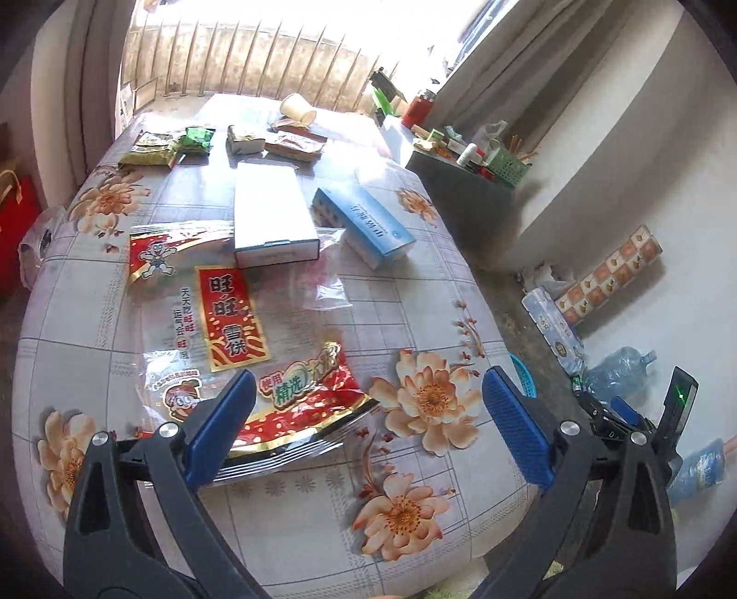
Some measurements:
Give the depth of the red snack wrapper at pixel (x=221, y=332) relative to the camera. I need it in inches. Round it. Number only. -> 9
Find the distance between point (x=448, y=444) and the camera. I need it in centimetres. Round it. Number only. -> 24
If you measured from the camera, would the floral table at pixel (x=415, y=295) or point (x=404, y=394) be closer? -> point (x=404, y=394)
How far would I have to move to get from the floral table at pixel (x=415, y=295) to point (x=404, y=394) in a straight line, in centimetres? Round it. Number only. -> 13
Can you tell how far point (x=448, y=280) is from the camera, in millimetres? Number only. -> 386
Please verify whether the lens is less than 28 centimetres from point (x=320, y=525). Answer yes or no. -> Yes.
